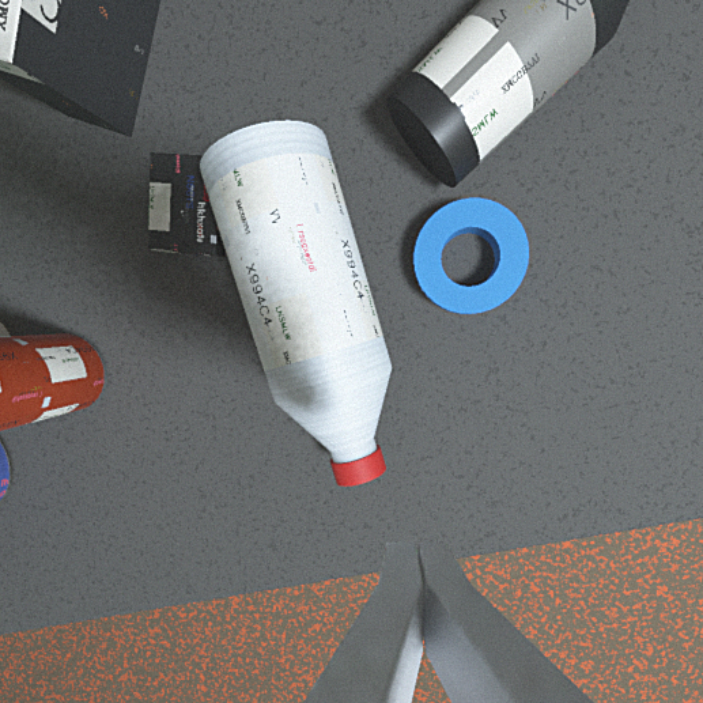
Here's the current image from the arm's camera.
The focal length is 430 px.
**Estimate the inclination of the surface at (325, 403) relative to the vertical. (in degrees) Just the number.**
60

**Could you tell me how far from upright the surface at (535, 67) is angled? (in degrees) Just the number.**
51

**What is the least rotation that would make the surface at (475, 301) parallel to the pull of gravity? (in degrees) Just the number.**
90

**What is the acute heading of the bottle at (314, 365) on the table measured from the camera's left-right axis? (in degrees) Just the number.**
73

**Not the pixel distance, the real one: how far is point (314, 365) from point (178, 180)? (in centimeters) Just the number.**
15.1

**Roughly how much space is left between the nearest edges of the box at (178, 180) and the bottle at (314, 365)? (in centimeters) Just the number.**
0.9

